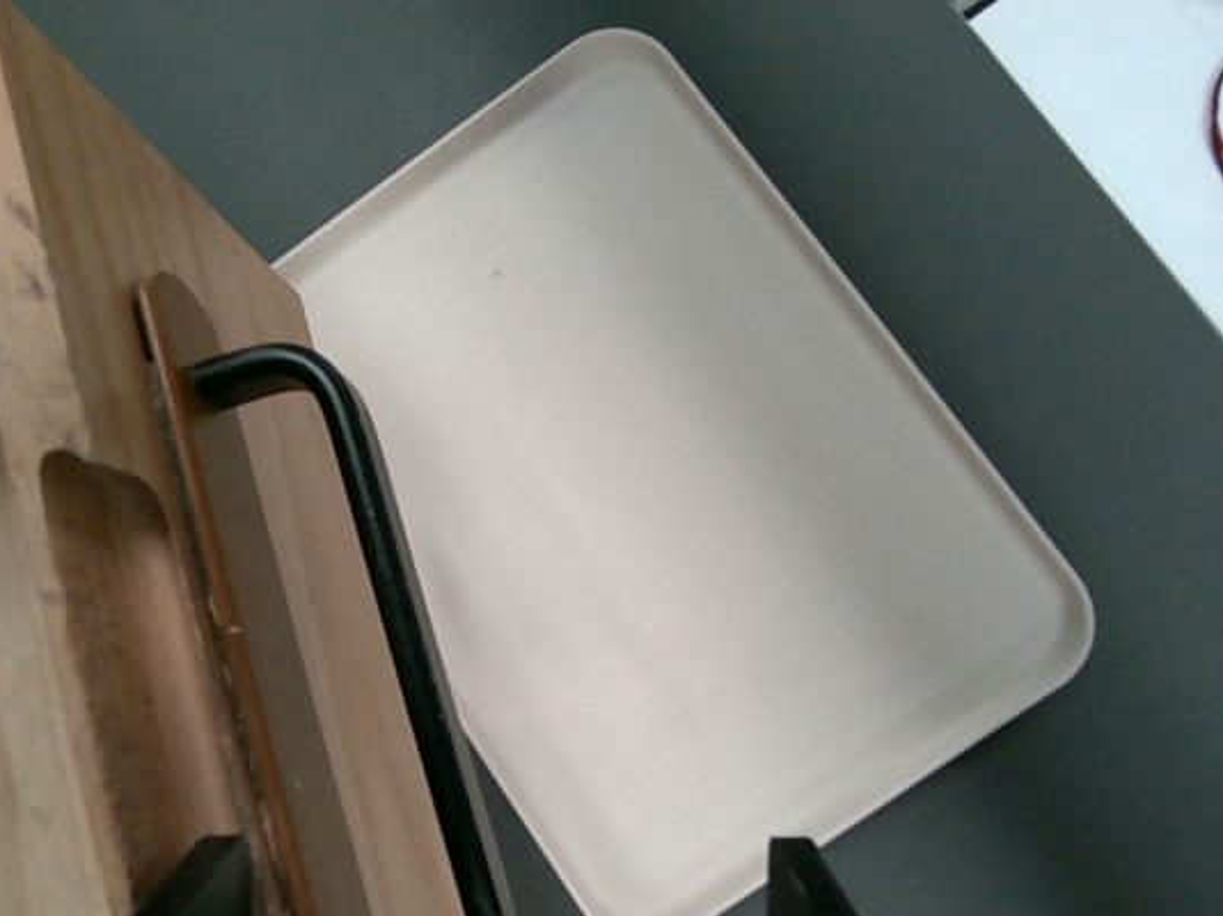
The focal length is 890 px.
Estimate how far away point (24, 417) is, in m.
0.138
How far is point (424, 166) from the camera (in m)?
0.448
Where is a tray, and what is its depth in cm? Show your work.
Position in the image: (738, 589)
Edges: (411, 164), (875, 806)
Size in pixels = sqrt((875 - 411)**2 + (806 - 164)**2) = 792 px
Physical size ~ 38.6 cm
Distance = focal length * physical size / size in pixels = 890 * 38.6 / 792 = 43.4 cm
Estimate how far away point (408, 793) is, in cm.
22.3
